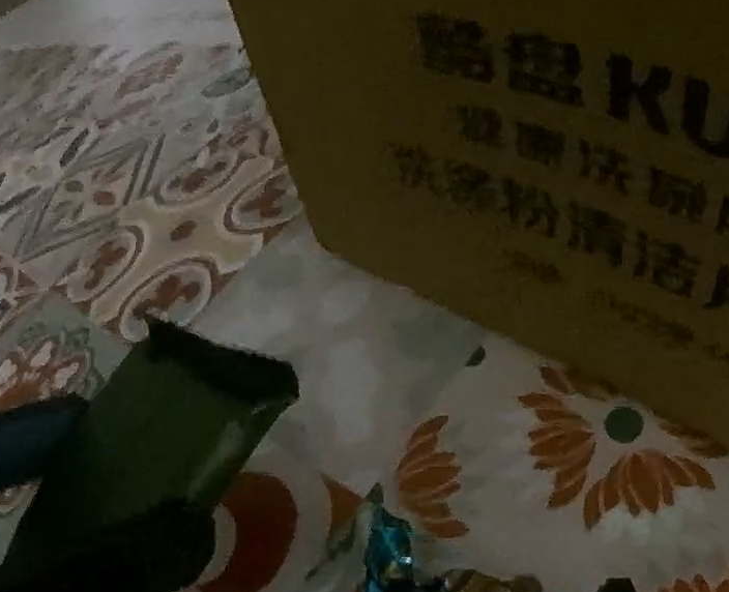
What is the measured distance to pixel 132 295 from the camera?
0.233 m

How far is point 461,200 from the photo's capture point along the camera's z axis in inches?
5.54

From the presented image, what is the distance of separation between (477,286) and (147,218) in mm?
166

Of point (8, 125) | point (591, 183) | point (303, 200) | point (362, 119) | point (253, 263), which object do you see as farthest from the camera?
point (8, 125)

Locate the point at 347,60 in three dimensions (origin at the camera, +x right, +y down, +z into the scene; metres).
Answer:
(-0.006, -0.051, 0.133)

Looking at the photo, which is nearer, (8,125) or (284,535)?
(284,535)

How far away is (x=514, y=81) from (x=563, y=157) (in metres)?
0.017

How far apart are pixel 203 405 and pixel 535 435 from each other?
0.080 m

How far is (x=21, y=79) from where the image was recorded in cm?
53.9

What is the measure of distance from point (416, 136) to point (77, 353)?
0.504 ft

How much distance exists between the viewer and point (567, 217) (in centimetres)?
11.9

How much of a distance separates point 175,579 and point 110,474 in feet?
0.092

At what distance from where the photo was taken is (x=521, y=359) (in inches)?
6.58

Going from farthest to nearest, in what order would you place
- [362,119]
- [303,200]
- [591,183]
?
[303,200]
[362,119]
[591,183]

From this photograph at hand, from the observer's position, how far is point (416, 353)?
7.00 inches

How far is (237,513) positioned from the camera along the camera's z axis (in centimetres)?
15.7

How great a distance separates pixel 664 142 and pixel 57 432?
139mm

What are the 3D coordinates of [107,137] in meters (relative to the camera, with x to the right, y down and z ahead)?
(-0.153, -0.097, 0.347)

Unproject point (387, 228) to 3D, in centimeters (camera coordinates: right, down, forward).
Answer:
(0.6, -1.8, 17.3)

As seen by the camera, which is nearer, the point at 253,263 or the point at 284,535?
the point at 284,535

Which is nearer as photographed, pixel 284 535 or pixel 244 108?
pixel 284 535

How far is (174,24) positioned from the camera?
476mm

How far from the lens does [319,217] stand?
0.653 ft
